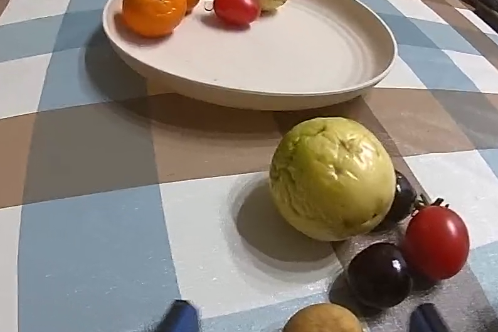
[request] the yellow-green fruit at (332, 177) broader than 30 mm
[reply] Yep
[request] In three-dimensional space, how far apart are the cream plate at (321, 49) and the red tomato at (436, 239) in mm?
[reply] Roughly 173 mm
